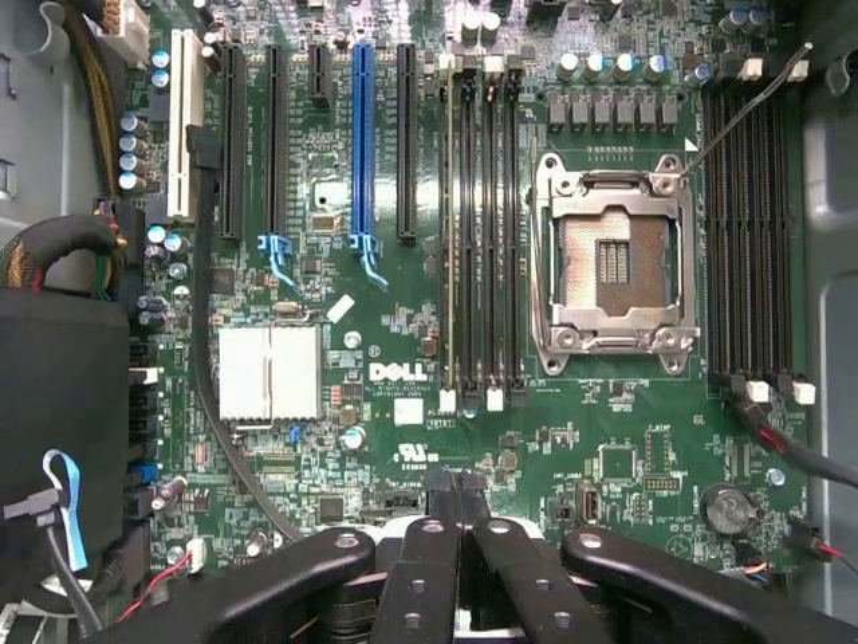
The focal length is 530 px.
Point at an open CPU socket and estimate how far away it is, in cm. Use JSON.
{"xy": [617, 263], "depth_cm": 24.5}
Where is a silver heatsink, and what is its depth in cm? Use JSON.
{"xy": [270, 373], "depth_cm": 23.9}
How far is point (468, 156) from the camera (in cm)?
24.6
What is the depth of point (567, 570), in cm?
9.9
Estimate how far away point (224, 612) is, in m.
0.078
